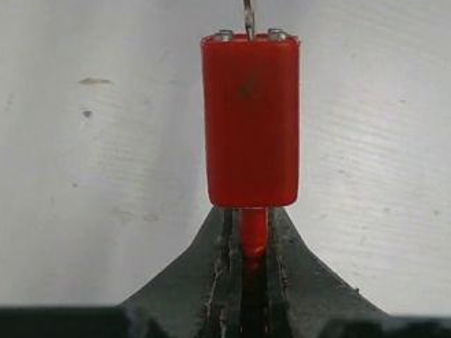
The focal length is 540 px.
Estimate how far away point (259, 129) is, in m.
0.097
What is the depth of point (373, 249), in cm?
28.5
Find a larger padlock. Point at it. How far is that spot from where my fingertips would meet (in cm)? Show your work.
Where the fingertips would meet: pixel (255, 216), depth ≈ 14.9 cm
Larger padlock: pixel (249, 76), depth ≈ 9.4 cm
Forward = object depth − fingertip depth = 9.4 − 14.9 = -5.5 cm
Right of the fingertips ≈ -0.1 cm
Down from the fingertips ≈ -3.1 cm
Distance = √(forward² + right² + down²) = √((-5.5)² + (-0.1)² + (-3.1)²) = 6.3 cm
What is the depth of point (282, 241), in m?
0.111
